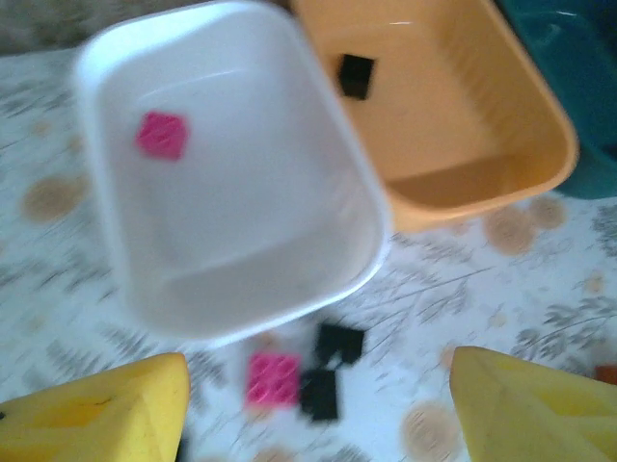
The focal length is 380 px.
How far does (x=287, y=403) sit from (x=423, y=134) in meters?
0.247

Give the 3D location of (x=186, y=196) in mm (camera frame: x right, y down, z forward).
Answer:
(-98, -27, 294)

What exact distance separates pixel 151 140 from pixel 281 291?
0.150m

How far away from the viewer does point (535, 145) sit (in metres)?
0.292

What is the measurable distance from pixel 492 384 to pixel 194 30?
32.0cm

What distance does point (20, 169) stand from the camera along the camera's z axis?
29.5 cm

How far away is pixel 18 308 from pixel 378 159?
29.0 centimetres

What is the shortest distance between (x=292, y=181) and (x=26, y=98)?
0.792 feet

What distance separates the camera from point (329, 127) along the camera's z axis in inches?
10.29

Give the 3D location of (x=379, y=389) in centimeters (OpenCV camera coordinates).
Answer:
(4.6, 10.8, 25.6)

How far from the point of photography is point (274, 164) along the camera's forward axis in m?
0.309

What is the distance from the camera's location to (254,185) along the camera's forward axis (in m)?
0.301

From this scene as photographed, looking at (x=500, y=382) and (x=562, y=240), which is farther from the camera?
(x=562, y=240)

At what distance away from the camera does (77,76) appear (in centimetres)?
25.9

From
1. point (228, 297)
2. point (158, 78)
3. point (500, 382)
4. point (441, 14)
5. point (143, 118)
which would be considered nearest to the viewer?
point (500, 382)

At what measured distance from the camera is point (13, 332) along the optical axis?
0.823 feet

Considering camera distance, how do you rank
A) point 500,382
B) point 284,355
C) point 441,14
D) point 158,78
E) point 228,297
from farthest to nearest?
point 441,14 > point 158,78 > point 228,297 > point 284,355 > point 500,382

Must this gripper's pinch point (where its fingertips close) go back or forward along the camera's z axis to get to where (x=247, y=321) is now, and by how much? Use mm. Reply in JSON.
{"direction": "forward", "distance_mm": 109}

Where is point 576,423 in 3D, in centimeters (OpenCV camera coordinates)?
(4.1, 3.0, 5.8)

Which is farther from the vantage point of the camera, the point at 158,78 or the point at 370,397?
the point at 158,78

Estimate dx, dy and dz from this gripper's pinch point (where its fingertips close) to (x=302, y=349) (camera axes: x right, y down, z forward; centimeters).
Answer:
(-0.8, 4.8, 16.8)

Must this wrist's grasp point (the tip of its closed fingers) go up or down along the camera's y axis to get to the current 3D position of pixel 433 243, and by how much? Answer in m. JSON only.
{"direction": "up", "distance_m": 0.025}

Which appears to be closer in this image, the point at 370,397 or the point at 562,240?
the point at 370,397

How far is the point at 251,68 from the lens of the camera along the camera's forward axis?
0.339 metres

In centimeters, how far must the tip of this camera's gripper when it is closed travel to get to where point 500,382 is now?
4.1

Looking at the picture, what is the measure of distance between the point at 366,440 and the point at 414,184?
19.6 centimetres

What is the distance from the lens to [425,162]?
1.058 ft
